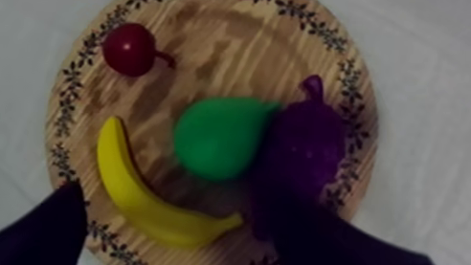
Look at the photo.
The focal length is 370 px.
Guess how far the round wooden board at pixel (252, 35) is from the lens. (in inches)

13.0 inches.

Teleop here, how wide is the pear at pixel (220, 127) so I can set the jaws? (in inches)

2.4 inches.

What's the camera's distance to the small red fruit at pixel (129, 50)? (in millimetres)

311 millimetres.

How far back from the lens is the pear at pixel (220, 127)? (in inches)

10.4 inches.

